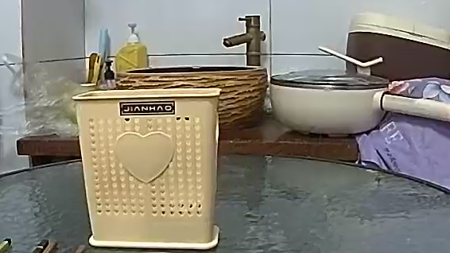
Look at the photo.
Judging by the photo, is the cream perforated utensil holder @ (149, 147) more to the left or more to the right than the white pan @ (321, 104)? Format: JSON
Answer:
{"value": "left"}
Up or down in the image: which way must the white pan @ (321, 104) move to reach the cream perforated utensil holder @ (149, 147)? Format: JSON
Answer:
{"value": "down"}
Quick check: is the cream perforated utensil holder @ (149, 147) less than 32 centimetres wide? Format: JSON
Answer:
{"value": true}
